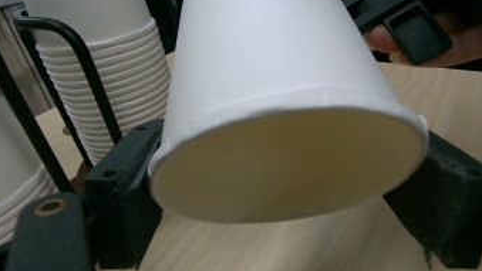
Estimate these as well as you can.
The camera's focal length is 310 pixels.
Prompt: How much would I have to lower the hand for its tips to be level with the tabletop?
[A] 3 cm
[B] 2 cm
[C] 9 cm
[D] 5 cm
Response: C

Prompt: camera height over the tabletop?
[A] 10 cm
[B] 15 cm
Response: B

